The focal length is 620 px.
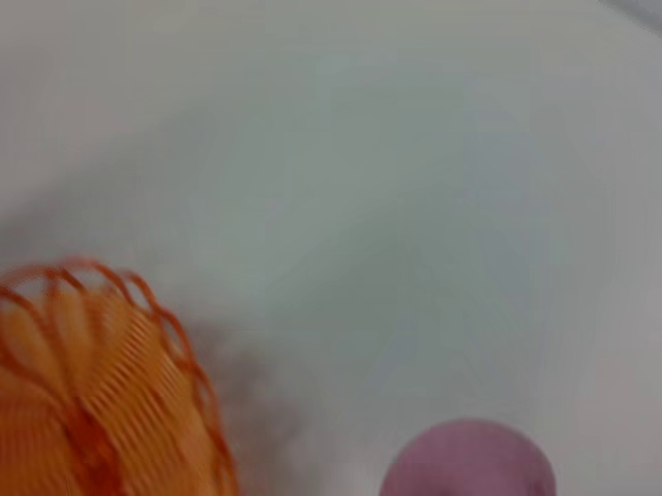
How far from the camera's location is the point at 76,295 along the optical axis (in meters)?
0.292

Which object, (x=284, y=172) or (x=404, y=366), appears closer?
(x=404, y=366)

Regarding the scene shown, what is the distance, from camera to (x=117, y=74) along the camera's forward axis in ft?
1.339

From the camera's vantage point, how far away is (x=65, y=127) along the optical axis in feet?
1.278

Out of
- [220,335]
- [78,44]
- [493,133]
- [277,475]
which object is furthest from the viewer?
[78,44]

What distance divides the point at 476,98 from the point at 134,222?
205 millimetres

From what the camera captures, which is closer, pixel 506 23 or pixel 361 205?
pixel 361 205

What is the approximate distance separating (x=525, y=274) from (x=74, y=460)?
22.1 cm

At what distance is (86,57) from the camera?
420mm

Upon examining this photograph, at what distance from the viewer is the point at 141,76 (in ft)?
1.326

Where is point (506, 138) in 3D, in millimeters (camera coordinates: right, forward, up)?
(92, 343, 60)

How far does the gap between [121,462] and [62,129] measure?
21.6 centimetres

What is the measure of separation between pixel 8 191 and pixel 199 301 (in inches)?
5.75

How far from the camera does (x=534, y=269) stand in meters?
0.300

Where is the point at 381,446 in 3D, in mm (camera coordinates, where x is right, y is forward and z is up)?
(18, 267, -84)

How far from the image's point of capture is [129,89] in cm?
40.0

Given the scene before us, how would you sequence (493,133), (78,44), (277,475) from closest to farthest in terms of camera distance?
(277,475)
(493,133)
(78,44)

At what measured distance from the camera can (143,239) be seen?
13.36 inches

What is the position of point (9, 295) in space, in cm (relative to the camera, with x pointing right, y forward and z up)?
(-14.9, 28.7, -2.1)

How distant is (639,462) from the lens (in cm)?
25.0

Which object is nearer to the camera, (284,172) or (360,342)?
(360,342)

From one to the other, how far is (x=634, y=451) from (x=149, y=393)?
8.02 inches

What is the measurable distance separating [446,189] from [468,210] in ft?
0.056
